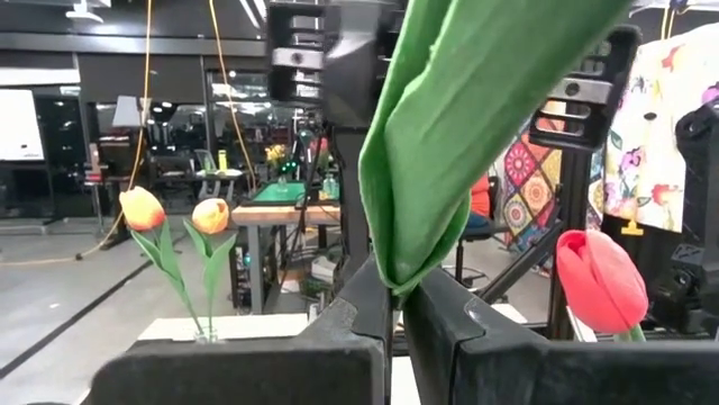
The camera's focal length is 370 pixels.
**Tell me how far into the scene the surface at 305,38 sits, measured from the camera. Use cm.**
Looks like 21.1 cm.

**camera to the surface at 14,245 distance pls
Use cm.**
It's about 374.0 cm away.

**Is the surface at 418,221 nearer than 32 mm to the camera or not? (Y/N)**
N

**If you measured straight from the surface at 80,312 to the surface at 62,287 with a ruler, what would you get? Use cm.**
roughly 61.0 cm

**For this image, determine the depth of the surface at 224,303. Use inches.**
The surface at 224,303 sits about 97.4 in away.

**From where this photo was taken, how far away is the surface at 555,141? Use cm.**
The camera is 18.2 cm from the surface at 555,141.

